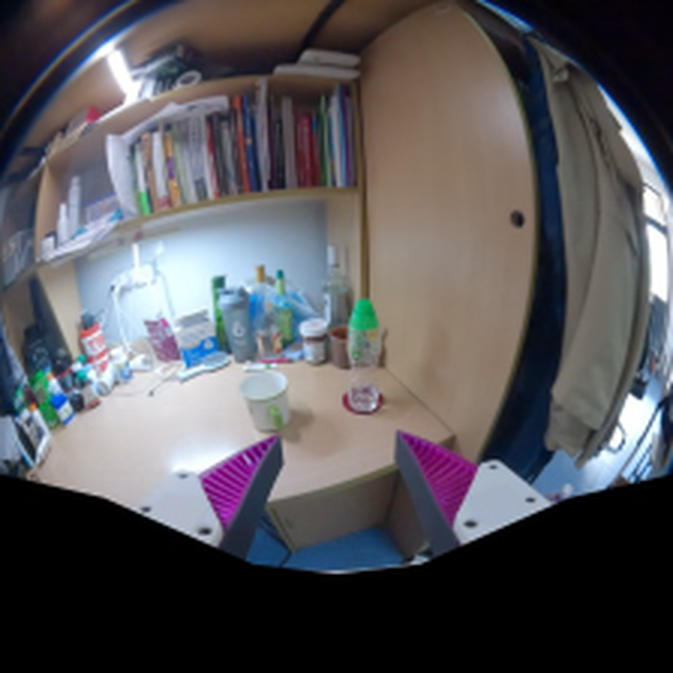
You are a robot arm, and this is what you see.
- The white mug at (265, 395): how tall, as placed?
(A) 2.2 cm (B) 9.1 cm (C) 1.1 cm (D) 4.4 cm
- B
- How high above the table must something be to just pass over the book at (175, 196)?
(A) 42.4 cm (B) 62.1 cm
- B
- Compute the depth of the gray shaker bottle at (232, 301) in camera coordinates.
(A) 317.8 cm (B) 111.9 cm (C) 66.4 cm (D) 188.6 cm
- C
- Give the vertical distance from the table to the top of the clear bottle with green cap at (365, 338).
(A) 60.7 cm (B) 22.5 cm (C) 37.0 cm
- B
